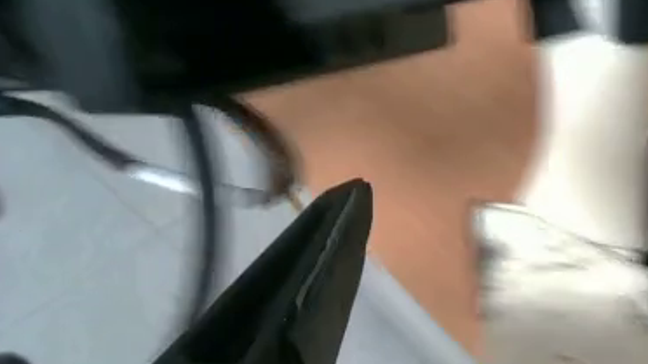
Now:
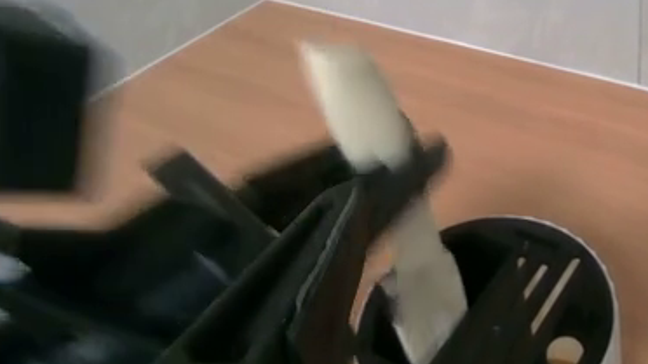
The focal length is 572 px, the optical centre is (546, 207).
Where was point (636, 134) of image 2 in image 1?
out of view
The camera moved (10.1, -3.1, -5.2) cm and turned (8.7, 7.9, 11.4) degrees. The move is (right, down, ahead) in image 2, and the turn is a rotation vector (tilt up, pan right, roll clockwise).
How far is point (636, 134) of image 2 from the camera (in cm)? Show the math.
In image 1: out of view, so can't triangulate
Estimated depth ≈ 74.5 cm
